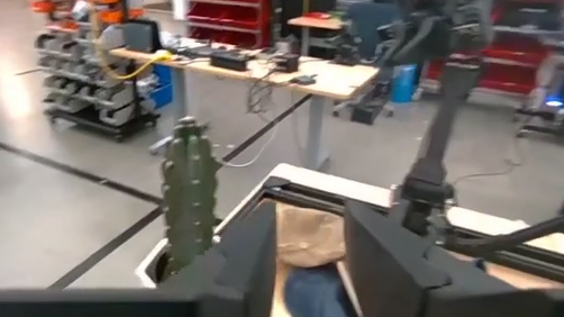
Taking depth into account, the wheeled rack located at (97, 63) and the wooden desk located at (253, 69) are 4.7 feet apart.
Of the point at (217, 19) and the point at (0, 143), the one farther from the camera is the point at (217, 19).
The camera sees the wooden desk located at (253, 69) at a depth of 7.8 feet.
